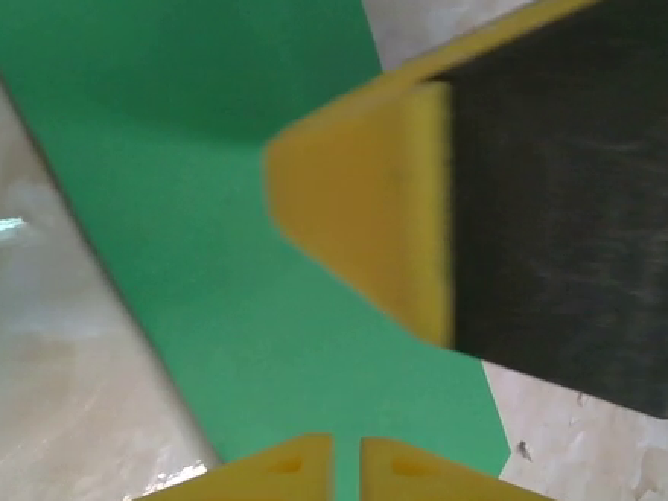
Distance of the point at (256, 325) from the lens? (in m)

Approximately 0.148 m.

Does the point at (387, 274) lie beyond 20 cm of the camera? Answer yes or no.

No.

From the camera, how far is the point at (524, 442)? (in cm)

Approximately 23.2 cm.

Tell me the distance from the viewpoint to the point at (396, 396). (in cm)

Approximately 18.2 cm.

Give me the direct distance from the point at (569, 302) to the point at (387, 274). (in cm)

Approximately 2.3 cm.

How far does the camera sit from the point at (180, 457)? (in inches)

Approximately 5.3 in.

